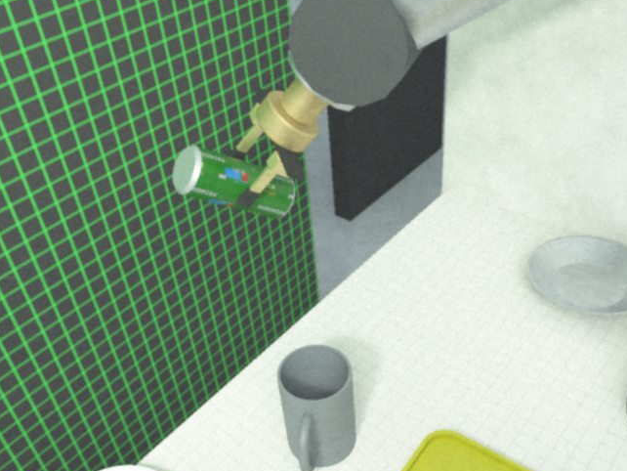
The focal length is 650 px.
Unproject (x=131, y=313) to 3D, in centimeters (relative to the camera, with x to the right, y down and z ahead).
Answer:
(-29.5, 12.6, 104.7)

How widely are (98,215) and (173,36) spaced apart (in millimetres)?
278

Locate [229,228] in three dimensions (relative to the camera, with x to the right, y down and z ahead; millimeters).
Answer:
(-150, -13, 1164)

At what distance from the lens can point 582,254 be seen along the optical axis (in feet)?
2.870

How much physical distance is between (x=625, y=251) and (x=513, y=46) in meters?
0.302

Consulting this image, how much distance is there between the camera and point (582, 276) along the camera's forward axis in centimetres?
85.0

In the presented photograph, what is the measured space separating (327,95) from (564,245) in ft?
1.481

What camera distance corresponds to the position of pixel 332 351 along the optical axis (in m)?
0.650

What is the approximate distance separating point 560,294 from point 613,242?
0.114 metres

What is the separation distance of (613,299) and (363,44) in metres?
0.481

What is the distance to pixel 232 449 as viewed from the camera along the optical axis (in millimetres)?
684

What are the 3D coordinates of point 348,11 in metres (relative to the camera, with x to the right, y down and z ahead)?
(0.029, -0.186, 0.542)

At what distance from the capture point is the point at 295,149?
65.9cm

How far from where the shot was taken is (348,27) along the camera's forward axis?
551 millimetres

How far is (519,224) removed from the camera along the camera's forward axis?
0.954 meters

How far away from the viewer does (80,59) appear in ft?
2.712

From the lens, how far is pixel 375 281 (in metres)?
0.879
